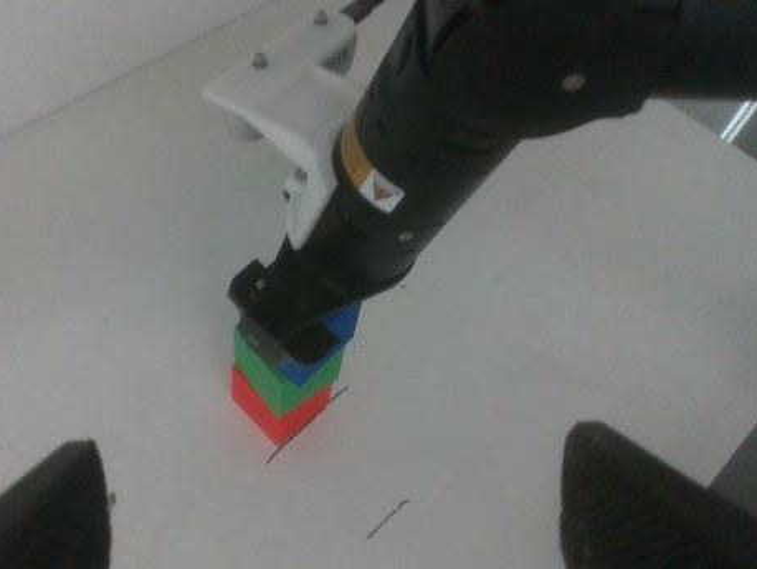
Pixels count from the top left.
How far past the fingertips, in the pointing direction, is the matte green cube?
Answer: That'd be 11.8 inches.
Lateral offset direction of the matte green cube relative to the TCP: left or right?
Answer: My answer: left.
